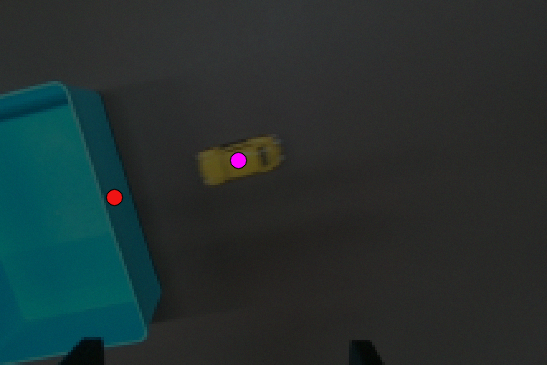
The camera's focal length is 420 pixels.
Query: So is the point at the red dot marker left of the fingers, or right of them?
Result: Looks like left.
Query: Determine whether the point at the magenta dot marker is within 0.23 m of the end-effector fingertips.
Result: no
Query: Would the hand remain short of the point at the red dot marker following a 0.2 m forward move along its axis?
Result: yes
